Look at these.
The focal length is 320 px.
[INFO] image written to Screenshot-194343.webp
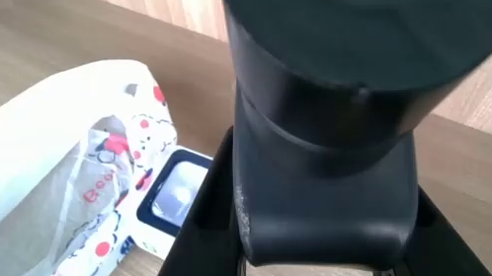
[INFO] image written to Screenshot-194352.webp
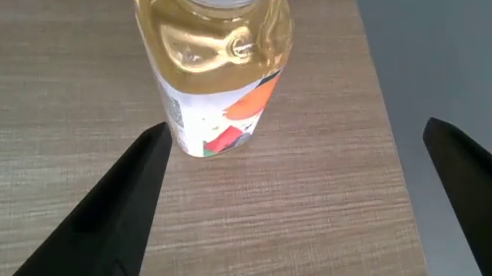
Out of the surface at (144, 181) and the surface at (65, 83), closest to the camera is the surface at (144, 181).
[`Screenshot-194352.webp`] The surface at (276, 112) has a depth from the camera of 11.4 in.
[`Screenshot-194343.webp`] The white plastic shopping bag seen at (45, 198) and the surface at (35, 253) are 2.8 in apart.
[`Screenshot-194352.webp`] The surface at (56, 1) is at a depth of 11.6 in.
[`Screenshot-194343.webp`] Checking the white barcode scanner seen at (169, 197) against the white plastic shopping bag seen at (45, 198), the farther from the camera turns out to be the white plastic shopping bag.
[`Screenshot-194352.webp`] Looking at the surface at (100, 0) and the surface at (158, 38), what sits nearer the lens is the surface at (158, 38).
